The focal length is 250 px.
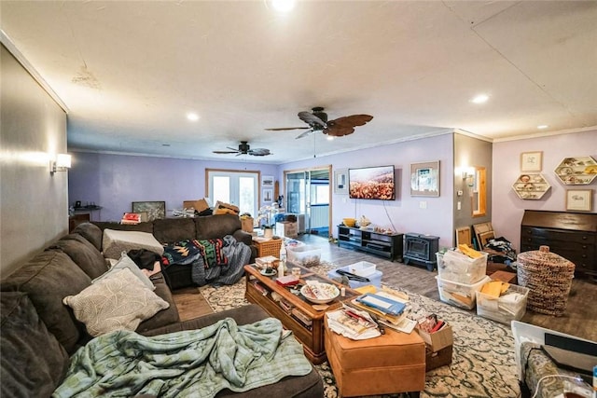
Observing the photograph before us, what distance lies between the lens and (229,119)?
3697 millimetres

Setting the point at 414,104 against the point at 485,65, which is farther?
the point at 414,104

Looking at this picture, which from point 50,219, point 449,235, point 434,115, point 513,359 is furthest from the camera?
point 449,235

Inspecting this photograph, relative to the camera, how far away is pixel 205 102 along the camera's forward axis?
117 inches

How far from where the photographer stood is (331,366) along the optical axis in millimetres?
1803

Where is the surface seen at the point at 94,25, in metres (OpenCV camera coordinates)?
(-1.28, -1.09, 1.57)

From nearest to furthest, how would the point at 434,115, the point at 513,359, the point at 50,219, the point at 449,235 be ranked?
the point at 513,359, the point at 50,219, the point at 434,115, the point at 449,235

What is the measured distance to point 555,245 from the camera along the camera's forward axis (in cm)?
406

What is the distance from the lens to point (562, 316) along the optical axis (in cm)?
273

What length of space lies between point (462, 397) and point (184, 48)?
3.08 metres

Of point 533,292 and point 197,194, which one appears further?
point 197,194

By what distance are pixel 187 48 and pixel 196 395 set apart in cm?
213

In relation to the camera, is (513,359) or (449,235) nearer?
(513,359)

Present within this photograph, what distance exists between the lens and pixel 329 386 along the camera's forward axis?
175 cm

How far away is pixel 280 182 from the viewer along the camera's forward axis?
29.9 feet

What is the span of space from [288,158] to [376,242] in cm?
424

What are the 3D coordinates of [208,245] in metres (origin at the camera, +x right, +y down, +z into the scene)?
(-1.35, 0.70, 3.76)

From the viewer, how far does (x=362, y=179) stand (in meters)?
5.70

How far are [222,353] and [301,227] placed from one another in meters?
6.47

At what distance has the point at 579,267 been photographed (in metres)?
3.85

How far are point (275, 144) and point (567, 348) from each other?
507 centimetres

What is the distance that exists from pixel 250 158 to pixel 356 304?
22.7ft

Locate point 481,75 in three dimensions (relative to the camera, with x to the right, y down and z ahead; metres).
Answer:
(1.67, -1.12, 2.28)
